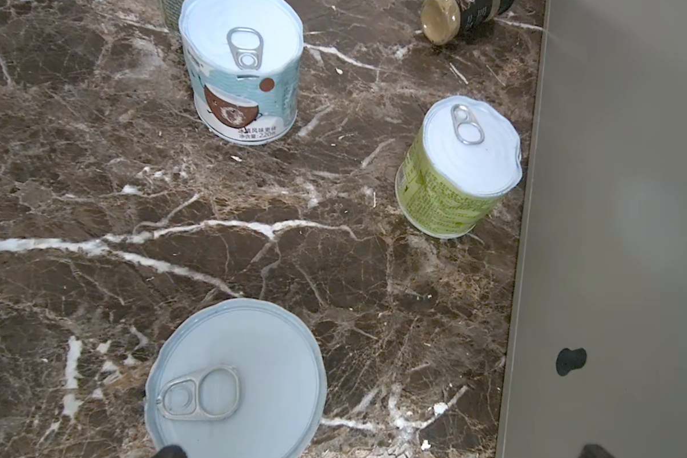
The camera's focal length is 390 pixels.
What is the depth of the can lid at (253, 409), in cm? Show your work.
True size ≈ 7.5 cm
Endpoints: (176, 330), (299, 455)
Size in pixels = √((299 − 176)² + (455 − 330)²) = 175 px
Depth = focal length × true size / size in pixels = 390 × 7.5 / 175 = 16.7 cm
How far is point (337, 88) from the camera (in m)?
0.326
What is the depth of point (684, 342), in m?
0.152
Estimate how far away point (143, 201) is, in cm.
24.9
